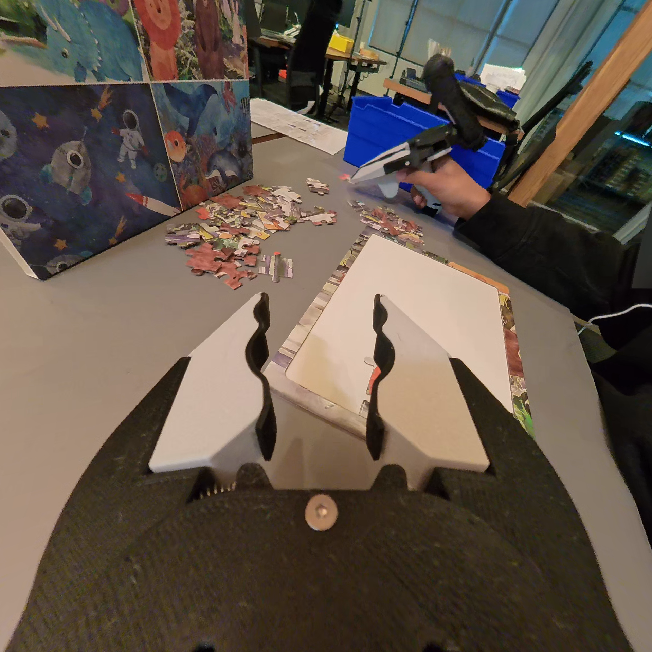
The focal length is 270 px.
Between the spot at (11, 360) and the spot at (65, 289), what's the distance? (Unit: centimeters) 6.4 centimeters
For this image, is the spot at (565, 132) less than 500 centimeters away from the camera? yep
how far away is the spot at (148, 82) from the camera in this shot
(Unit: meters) 0.229 meters
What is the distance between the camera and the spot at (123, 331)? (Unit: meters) 0.195 meters
